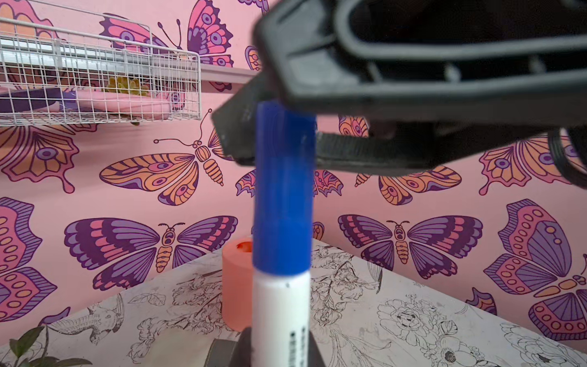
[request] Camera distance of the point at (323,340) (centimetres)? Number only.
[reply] 45.5
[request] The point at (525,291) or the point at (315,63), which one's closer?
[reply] point at (315,63)
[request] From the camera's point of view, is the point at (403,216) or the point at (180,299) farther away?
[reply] point at (403,216)
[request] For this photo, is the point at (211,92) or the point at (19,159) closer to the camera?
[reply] point at (19,159)
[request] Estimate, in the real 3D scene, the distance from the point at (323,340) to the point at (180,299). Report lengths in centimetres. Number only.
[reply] 27.0
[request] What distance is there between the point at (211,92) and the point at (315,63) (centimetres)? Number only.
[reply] 61.4
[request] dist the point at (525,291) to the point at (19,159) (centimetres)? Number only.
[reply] 88.7
